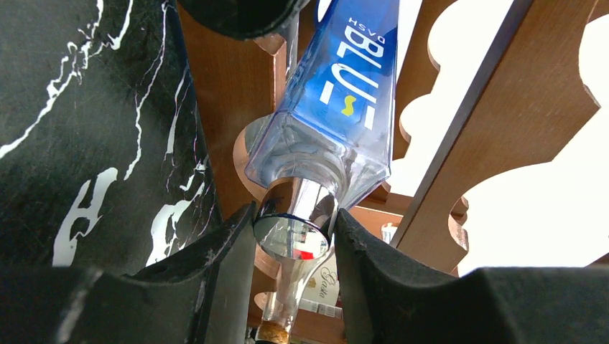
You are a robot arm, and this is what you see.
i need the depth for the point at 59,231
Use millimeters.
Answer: That's 88 mm.
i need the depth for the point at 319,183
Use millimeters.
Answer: Maybe 138 mm.
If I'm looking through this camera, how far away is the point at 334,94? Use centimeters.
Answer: The camera is 14.7 cm from the point at 334,94.
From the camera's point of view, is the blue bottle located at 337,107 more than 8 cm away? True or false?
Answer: true
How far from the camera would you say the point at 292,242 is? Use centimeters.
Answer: About 13.2 cm.
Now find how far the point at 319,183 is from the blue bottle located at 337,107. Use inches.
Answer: Looks like 1.4 in.
